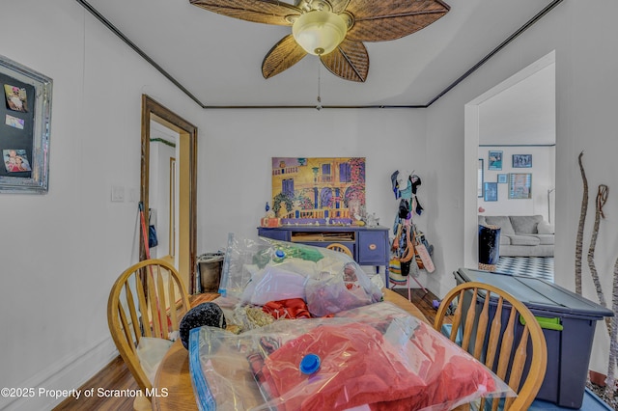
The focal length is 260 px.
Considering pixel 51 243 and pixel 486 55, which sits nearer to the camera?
pixel 51 243

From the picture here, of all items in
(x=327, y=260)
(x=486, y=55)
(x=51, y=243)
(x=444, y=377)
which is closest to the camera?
(x=444, y=377)

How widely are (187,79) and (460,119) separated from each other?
2.94 metres

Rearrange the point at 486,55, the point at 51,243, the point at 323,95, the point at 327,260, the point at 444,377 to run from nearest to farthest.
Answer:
1. the point at 444,377
2. the point at 327,260
3. the point at 51,243
4. the point at 486,55
5. the point at 323,95

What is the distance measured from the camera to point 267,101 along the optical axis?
10.9 feet

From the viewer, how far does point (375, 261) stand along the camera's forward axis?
3.02m

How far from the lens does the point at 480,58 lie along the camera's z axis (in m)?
2.32

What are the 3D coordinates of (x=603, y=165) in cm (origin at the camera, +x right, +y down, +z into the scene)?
(166, -23, 146)

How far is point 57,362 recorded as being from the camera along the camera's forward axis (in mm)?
1577

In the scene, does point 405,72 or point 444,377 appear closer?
point 444,377

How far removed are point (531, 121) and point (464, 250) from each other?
10.5 feet

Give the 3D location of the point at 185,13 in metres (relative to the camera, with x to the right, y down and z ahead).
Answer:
(-0.84, -1.31, 1.77)

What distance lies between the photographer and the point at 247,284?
3.85 ft

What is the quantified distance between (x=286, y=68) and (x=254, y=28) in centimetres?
46

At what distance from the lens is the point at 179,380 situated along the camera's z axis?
2.49ft

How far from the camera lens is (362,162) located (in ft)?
11.5

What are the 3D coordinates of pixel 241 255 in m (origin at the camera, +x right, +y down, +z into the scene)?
(-0.33, 0.25, 1.29)

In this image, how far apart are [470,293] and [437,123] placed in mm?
2615

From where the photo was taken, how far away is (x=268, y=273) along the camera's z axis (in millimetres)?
1098

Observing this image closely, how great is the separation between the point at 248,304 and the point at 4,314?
1.32 metres

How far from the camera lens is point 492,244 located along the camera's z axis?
9.04 feet

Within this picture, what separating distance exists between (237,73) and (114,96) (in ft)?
3.58

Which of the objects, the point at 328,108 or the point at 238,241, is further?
the point at 328,108
